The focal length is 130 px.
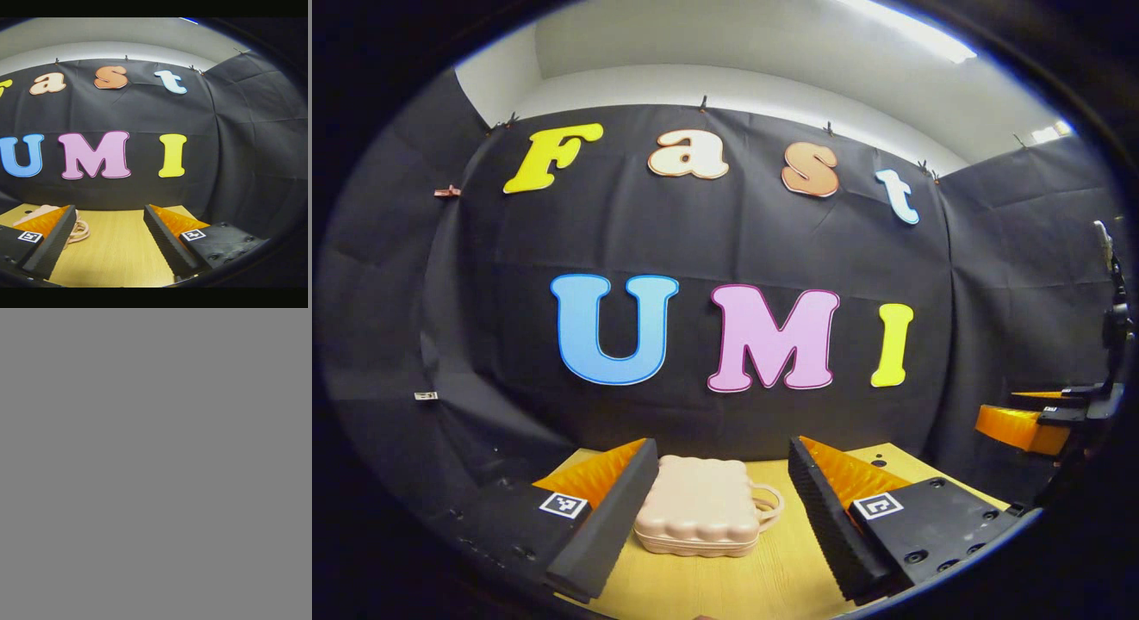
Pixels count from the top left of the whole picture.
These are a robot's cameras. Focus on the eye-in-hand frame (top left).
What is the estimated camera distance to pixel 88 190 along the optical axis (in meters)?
0.616

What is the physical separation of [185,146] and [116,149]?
40.4 cm

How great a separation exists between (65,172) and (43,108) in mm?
435

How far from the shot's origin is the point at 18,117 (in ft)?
1.395

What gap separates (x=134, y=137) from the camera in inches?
26.35

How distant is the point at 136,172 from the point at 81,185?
0.302 metres

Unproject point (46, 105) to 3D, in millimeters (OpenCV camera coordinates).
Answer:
(-540, -322, 502)

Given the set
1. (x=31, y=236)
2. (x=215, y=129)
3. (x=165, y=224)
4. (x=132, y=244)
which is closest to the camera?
(x=31, y=236)

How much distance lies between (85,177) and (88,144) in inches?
7.55

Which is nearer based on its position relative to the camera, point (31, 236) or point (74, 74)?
point (31, 236)

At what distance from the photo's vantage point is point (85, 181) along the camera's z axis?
60.4 cm

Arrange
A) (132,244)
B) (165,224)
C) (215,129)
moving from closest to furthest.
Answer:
(165,224), (132,244), (215,129)

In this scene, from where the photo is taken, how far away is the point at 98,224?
0.528 metres

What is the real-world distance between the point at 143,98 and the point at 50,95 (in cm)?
52.8

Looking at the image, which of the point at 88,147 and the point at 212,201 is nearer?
the point at 88,147

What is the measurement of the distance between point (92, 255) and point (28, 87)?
1.067 m

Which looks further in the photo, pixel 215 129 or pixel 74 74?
pixel 215 129

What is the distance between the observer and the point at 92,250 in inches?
13.22

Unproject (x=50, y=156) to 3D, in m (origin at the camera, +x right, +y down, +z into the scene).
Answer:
(-0.524, 0.006, 0.534)

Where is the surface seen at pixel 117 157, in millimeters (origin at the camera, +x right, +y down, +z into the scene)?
(-182, 18, 646)

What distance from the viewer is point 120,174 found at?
2.169 feet

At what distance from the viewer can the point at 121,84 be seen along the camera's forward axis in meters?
0.640
